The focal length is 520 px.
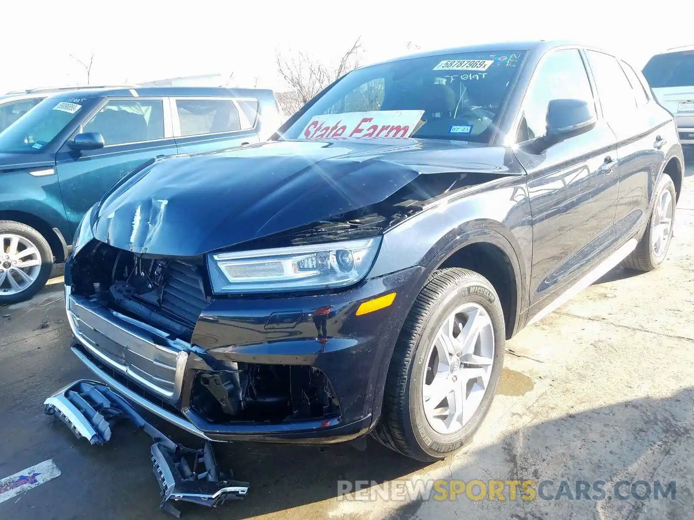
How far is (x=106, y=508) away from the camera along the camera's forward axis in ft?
6.71

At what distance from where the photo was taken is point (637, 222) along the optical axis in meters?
3.70

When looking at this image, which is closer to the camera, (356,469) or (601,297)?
(356,469)

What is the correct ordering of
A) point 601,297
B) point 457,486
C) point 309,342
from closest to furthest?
point 309,342 → point 457,486 → point 601,297

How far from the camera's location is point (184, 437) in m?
2.45

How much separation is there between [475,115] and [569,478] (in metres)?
1.72

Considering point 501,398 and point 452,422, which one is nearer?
point 452,422

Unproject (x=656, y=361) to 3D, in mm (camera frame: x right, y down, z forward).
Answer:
(1768, 579, 2961)

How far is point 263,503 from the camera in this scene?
6.75 feet

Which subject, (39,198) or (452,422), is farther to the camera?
(39,198)

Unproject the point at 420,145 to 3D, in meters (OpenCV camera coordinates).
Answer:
(0.35, -0.54, 2.46)

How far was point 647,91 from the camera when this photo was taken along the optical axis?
4117 mm

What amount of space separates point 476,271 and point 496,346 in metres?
0.36

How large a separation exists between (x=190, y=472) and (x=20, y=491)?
722 millimetres

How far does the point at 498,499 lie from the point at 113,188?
7.31 feet

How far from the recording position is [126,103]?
16.4 ft

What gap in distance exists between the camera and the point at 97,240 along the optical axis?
2340 millimetres

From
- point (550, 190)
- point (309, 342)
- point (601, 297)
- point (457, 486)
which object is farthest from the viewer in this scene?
point (601, 297)

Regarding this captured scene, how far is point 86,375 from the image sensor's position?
3096 millimetres

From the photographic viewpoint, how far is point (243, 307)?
1.71m

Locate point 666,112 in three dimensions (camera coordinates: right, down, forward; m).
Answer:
(2.65, -1.23, 4.29)

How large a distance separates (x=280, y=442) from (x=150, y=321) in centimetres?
72

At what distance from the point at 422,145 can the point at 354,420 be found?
4.38 ft
